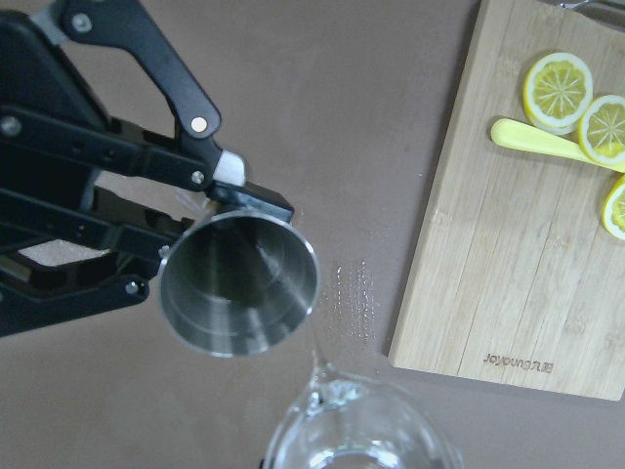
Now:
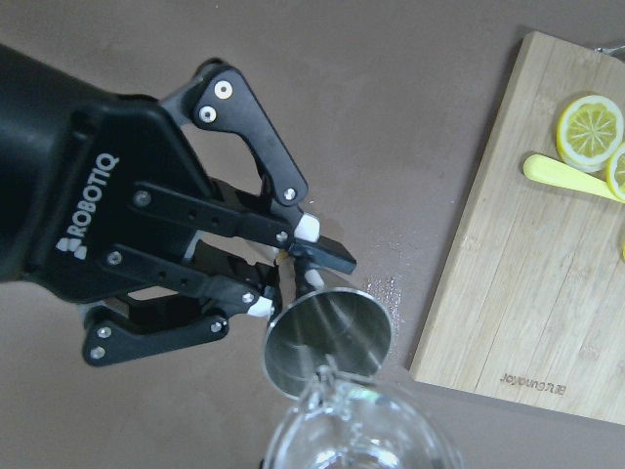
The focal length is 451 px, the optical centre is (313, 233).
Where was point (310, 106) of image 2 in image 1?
[262, 81]
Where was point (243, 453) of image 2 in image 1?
[218, 456]
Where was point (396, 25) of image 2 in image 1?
out of view
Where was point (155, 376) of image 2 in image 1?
[118, 379]
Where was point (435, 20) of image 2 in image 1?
out of view
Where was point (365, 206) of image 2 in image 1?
[329, 184]
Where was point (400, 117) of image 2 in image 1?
[359, 88]
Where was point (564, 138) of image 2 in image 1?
[532, 99]
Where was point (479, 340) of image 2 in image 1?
[459, 319]
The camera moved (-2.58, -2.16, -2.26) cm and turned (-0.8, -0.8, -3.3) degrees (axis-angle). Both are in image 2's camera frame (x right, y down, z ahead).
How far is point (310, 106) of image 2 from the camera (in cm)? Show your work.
Match in image 1: (262, 81)
Lens distortion: small
With the camera's turn undone = (262, 81) rotated by (0.8, 0.8, 3.3) degrees = (277, 72)
Parallax in y = 72 - 106 = -34 px
Pixels from centre = 72 - 233 = -161 px
Depth = (focal length · move down - pixels from centre · move ahead) / parallax = (451 · (-2.16) - (-161) · (-2.26)) / (-34) = (-974.16 - 363.86) / (-34) = -1338.02 / (-34) = 39.4 cm
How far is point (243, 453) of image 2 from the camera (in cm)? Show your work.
Match in image 1: (218, 456)
Lens distortion: small
With the camera's turn undone = (218, 456) rotated by (0.8, 0.8, 3.3) degrees = (213, 442)
Parallax in x = 213 - 243 = -30 px
Pixels from centre = 213 - 313 = -100 px
Depth = (focal length · move right - pixels from centre · move ahead) / parallax = (451 · (-2.58) - (-100) · (-2.26)) / (-30) = (-1163.58 - 226) / (-30) = -1389.58 / (-30) = 46.3 cm
